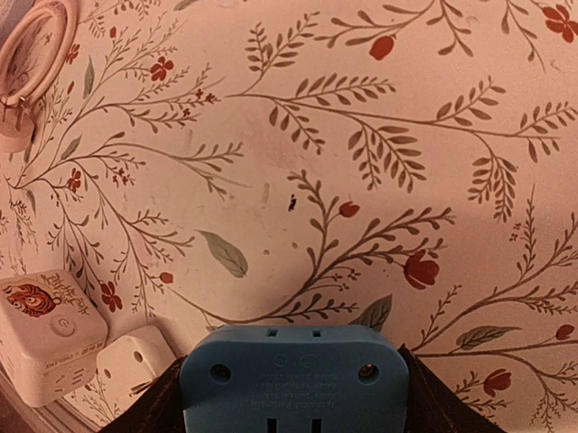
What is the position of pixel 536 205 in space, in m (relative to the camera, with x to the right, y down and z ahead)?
(0.084, -0.003, 0.081)

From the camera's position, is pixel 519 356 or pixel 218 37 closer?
pixel 519 356

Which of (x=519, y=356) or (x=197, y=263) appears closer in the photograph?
(x=519, y=356)

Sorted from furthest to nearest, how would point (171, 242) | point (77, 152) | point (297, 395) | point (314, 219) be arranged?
point (77, 152) → point (171, 242) → point (314, 219) → point (297, 395)

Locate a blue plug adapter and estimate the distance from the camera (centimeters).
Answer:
(293, 379), 7.4 centimeters

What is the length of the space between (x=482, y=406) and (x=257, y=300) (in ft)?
0.329

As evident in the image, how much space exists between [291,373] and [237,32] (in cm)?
12.9

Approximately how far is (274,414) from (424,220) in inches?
2.97

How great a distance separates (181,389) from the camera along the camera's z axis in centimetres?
7.4

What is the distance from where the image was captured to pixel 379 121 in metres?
0.099

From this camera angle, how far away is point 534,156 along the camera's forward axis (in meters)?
0.081

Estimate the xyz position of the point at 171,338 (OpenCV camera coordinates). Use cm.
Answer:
(-5.7, 5.9, 13.2)

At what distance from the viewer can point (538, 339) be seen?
0.264 feet

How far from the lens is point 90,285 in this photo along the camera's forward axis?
152 millimetres

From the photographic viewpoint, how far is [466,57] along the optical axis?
8.7cm

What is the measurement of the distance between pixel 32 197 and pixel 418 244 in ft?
0.832

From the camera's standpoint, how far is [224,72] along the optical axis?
4.64 inches

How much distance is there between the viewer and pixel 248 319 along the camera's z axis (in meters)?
0.117
